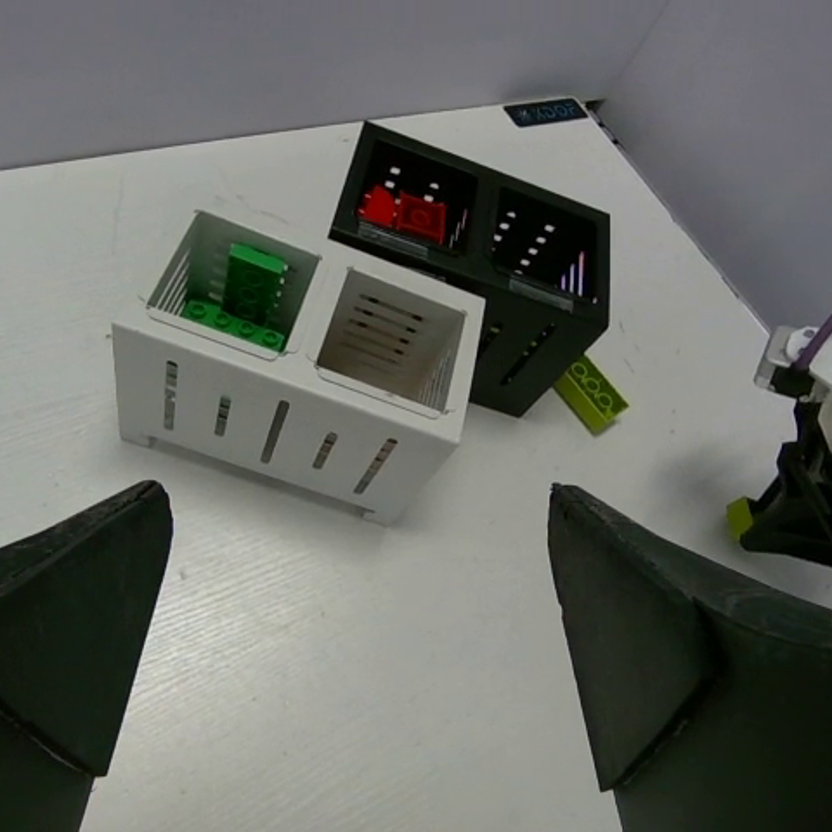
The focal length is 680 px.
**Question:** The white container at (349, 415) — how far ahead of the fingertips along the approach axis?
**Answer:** 15.1 cm or so.

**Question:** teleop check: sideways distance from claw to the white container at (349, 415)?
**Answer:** About 1.2 cm to the left.

